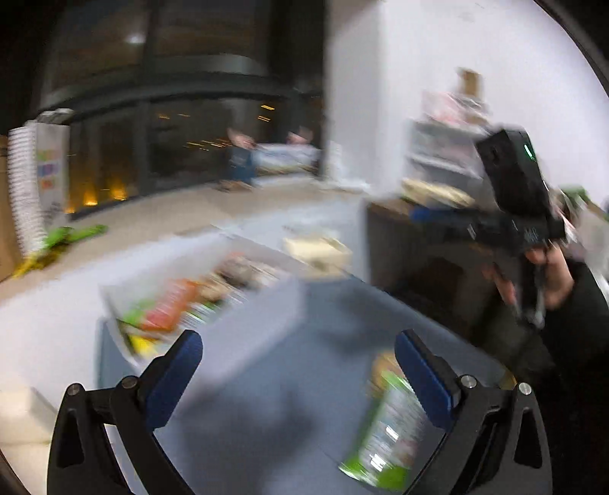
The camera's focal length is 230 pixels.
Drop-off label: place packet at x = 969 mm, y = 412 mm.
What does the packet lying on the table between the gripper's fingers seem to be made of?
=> Thin plastic film
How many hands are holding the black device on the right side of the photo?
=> One hand is holding the black device.
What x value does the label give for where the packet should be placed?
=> The label gives an x value of 969 mm.
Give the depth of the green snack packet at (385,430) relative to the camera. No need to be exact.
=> roughly 21 centimetres
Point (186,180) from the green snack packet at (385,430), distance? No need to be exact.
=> roughly 104 centimetres
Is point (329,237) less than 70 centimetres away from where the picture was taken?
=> yes
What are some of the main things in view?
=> In view are a white box of colourful packets, a green and clear packet on a table, a hand holding a black device, a windowsill, large windows and some shelves.
